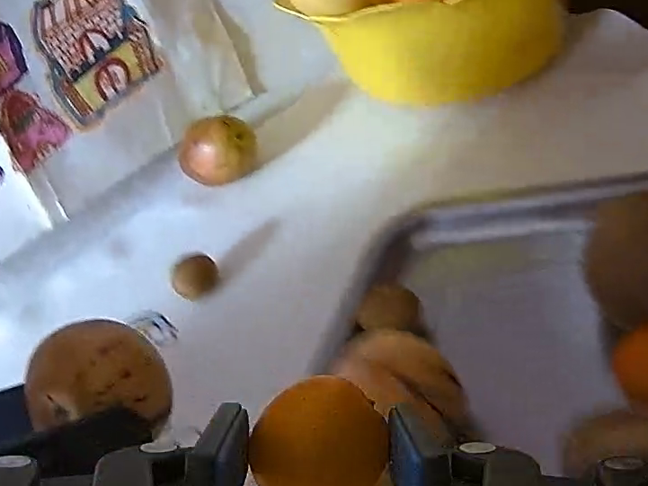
### Pushing the orange seen at [322, 441] over toward the brown round fruit seen at [217, 149]: right or left, camera view?
Options: left | right
left

### Assuming x increases rightward, does the brown round fruit seen at [217, 149] have a larger x-coordinate than the image's centre pixel?
Options: yes | no
no

